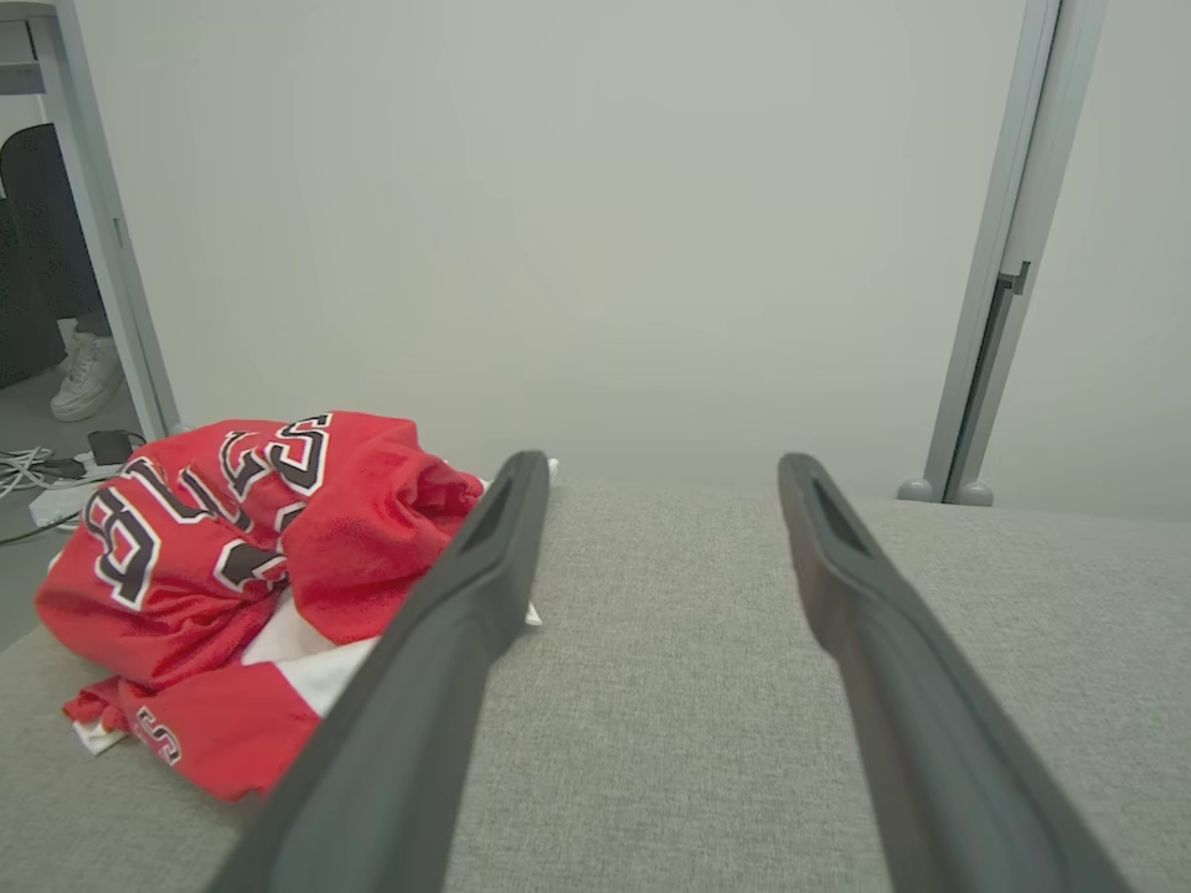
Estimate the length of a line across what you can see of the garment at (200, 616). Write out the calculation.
Physical size ≈ 16.5 cm
Opposite edges: (110, 742), (347, 413)
Size in pixels = √((347 − 110)² + (742 − 413)²) = 405 px
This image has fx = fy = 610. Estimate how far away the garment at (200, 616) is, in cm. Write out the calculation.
Depth = focal length × physical size / size in pixels = 610 × 16.5 / 405 = 24.9 cm
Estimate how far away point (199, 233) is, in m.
0.701
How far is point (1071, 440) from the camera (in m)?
0.698
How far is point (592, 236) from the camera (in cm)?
65.9
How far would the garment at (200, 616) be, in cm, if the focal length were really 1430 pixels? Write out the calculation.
Depth = focal length × physical size / size in pixels = 1430 × 16.5 / 405 = 58.3 cm
